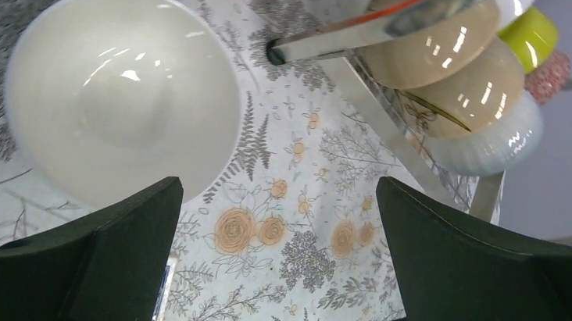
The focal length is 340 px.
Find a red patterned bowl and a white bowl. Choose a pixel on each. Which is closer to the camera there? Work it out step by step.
Red patterned bowl: at (548, 78), depth ~ 39.7 cm
White bowl: at (122, 96), depth ~ 22.6 cm
Comparison: 22.6 < 39.7
Answer: white bowl
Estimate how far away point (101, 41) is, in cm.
19.0
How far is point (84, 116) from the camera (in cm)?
21.3
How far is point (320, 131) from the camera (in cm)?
34.7
